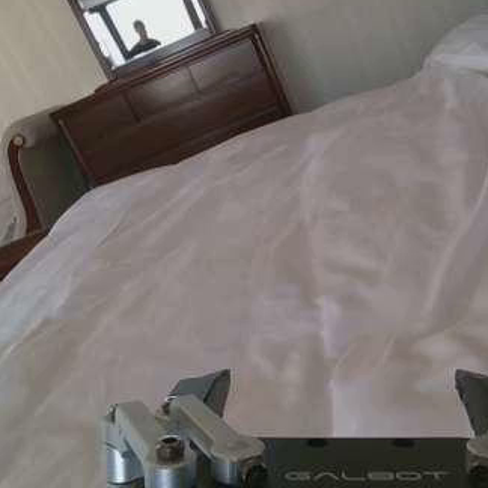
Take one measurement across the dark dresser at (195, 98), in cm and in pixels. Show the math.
Actual size ≈ 113.6 cm
Edge pixels: (73, 150), (273, 66)
Size in the image = √((273 − 73)² + (150 − 66)²) = 217 px
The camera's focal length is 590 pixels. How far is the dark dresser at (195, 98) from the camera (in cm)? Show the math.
Distance from the camera = focal length × actual size ÷ size in the image = 590 × 113.6 ÷ 217 = 308.9 cm
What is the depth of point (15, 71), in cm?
337.8
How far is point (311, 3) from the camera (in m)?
3.309
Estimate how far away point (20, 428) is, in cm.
55.3
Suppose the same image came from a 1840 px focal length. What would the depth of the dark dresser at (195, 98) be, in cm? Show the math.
Distance from the camera = focal length × actual size ÷ size in the image = 1840 × 113.6 ÷ 217 = 963.2 cm
